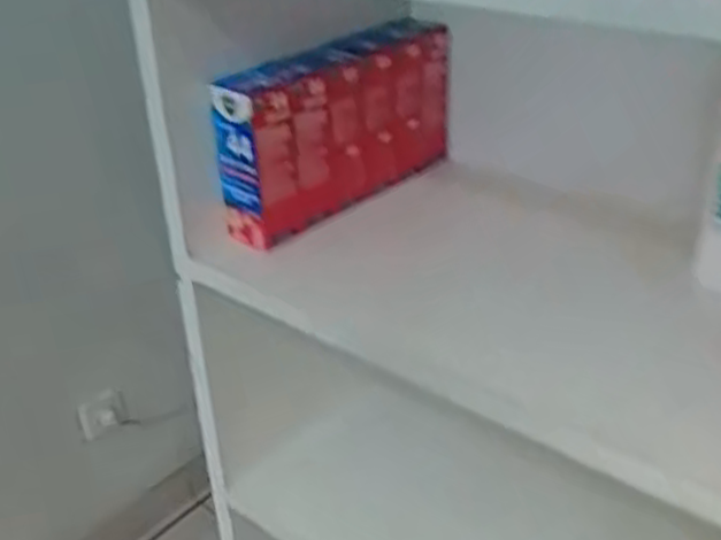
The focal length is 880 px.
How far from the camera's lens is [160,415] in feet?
5.820

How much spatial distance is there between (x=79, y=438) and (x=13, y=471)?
0.444ft

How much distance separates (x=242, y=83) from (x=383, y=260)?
0.185m

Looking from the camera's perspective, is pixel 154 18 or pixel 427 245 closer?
pixel 154 18

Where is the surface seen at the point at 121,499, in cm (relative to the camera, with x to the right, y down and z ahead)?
(-47.9, 45.9, 176.9)

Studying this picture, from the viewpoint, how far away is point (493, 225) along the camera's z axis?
719mm

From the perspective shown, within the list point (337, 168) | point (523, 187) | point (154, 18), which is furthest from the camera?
point (523, 187)

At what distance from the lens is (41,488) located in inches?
67.70

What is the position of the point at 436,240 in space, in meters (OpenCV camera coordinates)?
(0.061, -0.024, 0.710)

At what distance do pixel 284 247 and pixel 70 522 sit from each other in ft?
4.353

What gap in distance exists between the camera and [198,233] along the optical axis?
622 mm

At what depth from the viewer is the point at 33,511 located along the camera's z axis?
1.714 m

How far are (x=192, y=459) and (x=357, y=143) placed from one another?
131.8 centimetres

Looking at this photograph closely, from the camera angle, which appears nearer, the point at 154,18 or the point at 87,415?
the point at 154,18

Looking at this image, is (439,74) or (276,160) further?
(439,74)

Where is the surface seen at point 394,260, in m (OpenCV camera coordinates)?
(0.027, -0.008, 0.696)

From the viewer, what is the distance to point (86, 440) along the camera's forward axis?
1748 millimetres

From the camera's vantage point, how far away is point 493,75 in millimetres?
659

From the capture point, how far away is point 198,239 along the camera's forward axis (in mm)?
622

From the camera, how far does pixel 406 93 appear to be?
68.2 centimetres

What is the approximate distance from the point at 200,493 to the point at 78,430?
1.009 feet

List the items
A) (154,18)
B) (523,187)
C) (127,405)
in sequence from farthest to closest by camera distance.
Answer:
(127,405) > (523,187) > (154,18)

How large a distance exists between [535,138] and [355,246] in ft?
0.528
